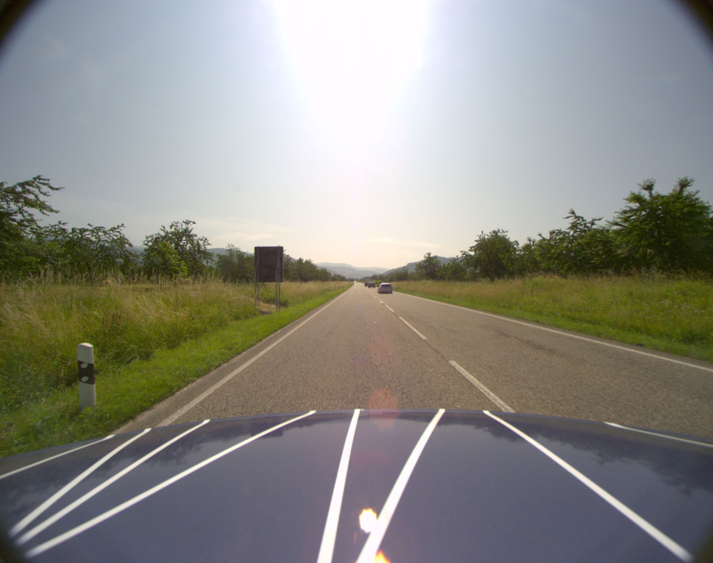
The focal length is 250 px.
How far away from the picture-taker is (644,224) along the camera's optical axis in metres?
15.9

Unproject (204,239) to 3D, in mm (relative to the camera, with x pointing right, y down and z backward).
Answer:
(-16482, -4821, -26960)

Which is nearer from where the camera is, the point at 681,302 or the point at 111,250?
the point at 681,302

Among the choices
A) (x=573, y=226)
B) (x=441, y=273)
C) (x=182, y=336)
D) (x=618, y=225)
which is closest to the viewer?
(x=182, y=336)

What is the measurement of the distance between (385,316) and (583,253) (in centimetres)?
2065

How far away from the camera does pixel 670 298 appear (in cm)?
807

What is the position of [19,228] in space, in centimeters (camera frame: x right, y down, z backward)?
(-1930, -318, -1426)

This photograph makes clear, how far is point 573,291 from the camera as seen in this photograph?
39.6 ft

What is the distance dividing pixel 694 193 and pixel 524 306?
43.2ft

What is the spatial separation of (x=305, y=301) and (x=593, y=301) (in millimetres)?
18064

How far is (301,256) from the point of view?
70.7m

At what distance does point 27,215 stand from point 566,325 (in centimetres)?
2358

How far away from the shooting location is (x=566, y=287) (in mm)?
12962

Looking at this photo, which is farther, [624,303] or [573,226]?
[573,226]

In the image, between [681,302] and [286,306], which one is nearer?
[681,302]

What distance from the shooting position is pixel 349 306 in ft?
57.1

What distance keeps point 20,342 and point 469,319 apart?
38.7 ft

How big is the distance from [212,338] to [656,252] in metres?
25.9

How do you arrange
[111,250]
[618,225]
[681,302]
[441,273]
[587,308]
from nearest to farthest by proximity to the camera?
[681,302] → [587,308] → [618,225] → [111,250] → [441,273]

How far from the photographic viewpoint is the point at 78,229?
2435cm

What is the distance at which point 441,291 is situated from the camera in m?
25.1

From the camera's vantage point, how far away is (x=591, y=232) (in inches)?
790

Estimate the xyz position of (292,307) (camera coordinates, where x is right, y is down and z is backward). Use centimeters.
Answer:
(-430, 150, -1651)
